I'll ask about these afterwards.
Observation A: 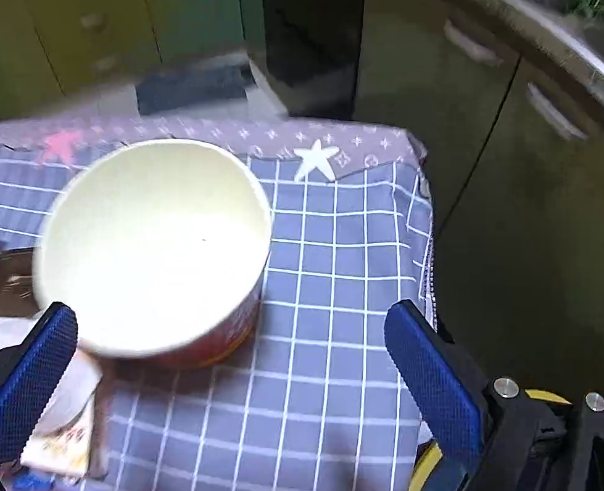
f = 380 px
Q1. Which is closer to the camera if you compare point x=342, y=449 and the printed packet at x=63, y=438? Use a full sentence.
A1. For point x=342, y=449 versus the printed packet at x=63, y=438, closer to the camera is the printed packet at x=63, y=438.

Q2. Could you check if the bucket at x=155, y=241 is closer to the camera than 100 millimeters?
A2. nope

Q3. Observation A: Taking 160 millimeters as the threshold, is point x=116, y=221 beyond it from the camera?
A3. yep

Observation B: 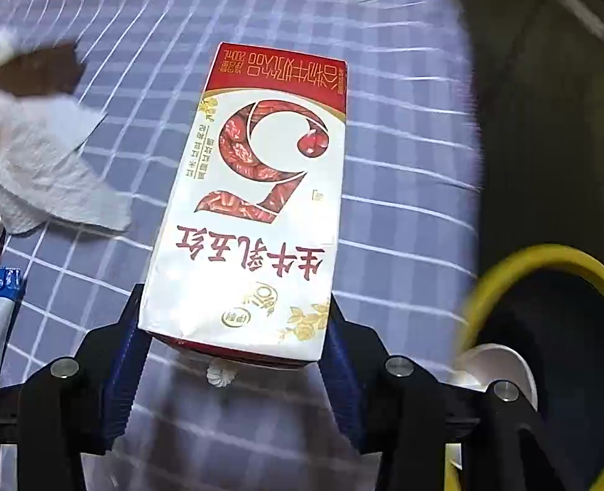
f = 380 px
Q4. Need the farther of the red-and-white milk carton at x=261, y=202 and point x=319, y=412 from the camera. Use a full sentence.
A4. When the red-and-white milk carton at x=261, y=202 and point x=319, y=412 are compared by camera distance, the farther is point x=319, y=412.

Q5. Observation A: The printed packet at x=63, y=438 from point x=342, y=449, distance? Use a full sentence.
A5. The printed packet at x=63, y=438 and point x=342, y=449 are 184 millimeters apart.

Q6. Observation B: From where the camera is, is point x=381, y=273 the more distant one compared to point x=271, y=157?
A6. yep

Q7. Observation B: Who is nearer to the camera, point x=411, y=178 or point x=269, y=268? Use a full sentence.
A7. In the depth comparison of point x=411, y=178 and point x=269, y=268, the closer one is point x=269, y=268.

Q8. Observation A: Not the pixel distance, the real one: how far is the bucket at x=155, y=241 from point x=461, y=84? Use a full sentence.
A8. The 3D distance between the bucket at x=155, y=241 and point x=461, y=84 comes to 575 millimeters.

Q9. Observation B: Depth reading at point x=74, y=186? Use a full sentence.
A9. The photo places point x=74, y=186 at a depth of 168 millimeters.

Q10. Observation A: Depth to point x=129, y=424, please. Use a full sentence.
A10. Measured from the camera, point x=129, y=424 is 230 millimeters away.

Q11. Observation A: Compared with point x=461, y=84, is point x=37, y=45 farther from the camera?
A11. yep

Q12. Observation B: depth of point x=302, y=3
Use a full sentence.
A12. Point x=302, y=3 has a depth from the camera of 271 millimeters.

